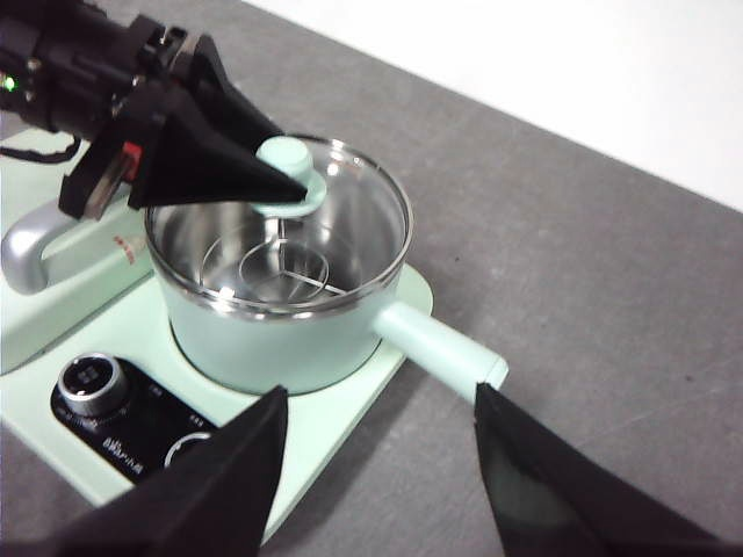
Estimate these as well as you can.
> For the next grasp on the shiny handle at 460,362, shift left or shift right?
right
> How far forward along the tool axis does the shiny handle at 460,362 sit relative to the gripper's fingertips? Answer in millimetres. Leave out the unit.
151
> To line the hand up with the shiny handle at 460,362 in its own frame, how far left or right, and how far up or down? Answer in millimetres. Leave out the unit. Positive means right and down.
44, 78
